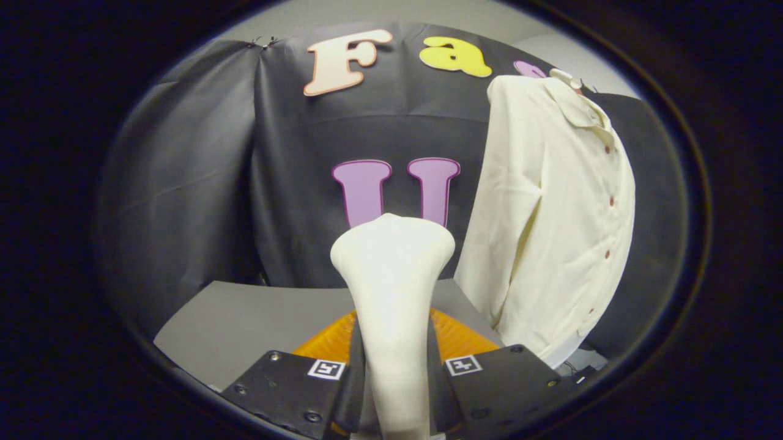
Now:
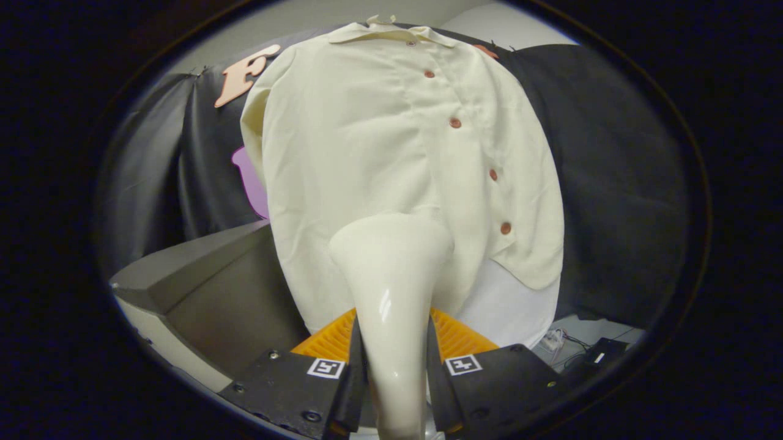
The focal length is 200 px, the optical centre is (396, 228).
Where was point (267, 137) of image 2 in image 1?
[533, 263]
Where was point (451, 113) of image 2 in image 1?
[607, 246]
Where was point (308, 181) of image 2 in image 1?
[544, 303]
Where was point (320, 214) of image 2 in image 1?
[538, 321]
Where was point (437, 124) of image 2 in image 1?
[600, 257]
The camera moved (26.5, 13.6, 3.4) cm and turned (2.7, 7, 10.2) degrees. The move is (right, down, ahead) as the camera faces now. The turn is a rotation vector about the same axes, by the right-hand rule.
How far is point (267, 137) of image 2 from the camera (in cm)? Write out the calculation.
Match in image 1: (533, 263)
Lens distortion: too large to triangulate
Depth by eye ~ 15.6 cm
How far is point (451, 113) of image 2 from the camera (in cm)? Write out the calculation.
Match in image 1: (607, 246)
Lens distortion: too large to triangulate
Depth by eye ~ 18.9 cm
